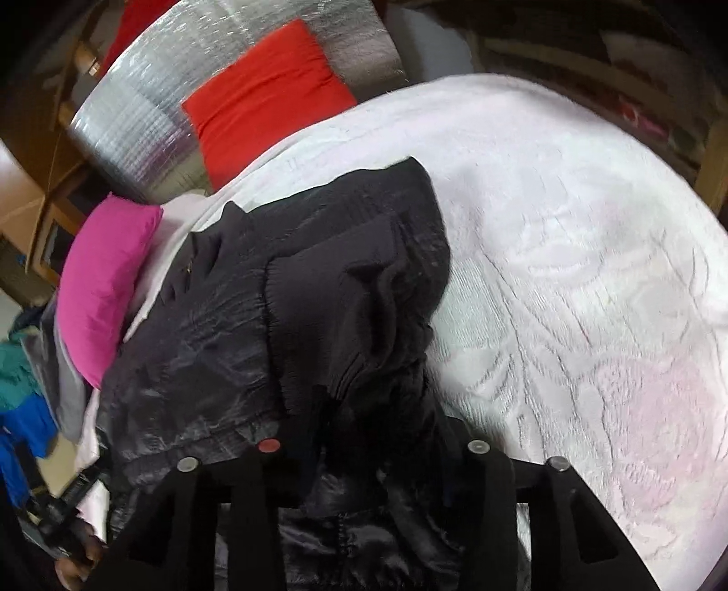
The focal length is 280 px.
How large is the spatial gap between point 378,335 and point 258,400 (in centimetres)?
7.2

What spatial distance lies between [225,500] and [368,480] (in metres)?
0.06

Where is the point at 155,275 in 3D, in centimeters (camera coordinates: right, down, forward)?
(-38.7, -7.9, 39.8)

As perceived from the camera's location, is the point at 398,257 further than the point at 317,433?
Yes

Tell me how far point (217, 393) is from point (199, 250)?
241 millimetres

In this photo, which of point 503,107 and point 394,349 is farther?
point 503,107

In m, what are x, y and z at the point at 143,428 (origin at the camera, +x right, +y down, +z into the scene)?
(-0.177, 0.087, 0.154)

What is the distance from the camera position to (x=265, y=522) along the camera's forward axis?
0.159 ft

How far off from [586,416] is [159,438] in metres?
0.27

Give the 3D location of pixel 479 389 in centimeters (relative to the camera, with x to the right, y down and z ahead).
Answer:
(5.8, 3.8, 13.6)

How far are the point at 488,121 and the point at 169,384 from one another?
398 millimetres

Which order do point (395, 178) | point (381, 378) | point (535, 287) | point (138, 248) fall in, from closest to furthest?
point (381, 378) < point (535, 287) < point (395, 178) < point (138, 248)

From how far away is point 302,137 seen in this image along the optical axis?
1.324ft

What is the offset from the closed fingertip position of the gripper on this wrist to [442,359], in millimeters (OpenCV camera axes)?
(40, -13, 22)

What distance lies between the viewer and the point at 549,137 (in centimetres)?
19.2

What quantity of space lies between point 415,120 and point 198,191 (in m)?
0.53

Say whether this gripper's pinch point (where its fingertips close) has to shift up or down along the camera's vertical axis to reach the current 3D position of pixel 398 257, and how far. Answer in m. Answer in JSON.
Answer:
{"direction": "up", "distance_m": 0.065}

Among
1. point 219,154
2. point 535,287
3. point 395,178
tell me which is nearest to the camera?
point 535,287

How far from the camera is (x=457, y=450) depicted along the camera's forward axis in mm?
77

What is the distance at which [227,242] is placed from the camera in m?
0.27

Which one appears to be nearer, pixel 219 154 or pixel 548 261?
pixel 548 261

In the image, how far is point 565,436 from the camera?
0.339ft

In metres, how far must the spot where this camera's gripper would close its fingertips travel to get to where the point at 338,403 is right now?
0.03

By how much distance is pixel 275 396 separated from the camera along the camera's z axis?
5.16 inches

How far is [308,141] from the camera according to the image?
381 millimetres

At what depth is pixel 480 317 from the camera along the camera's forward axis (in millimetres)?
152

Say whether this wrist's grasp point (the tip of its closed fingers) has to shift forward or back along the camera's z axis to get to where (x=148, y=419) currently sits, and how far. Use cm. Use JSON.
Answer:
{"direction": "forward", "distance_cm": 2.7}
